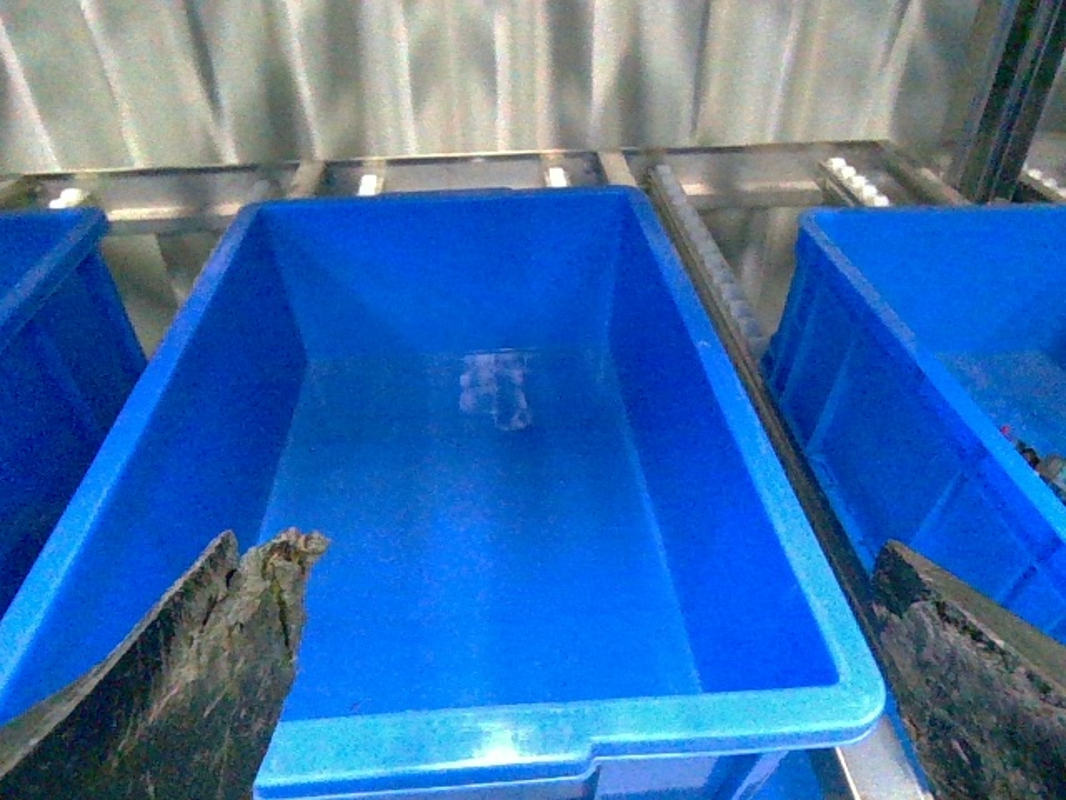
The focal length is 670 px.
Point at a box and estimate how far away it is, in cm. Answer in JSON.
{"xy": [500, 734], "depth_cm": 23.4}
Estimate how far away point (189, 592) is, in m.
0.08
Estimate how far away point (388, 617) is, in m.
0.47
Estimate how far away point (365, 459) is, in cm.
60.2
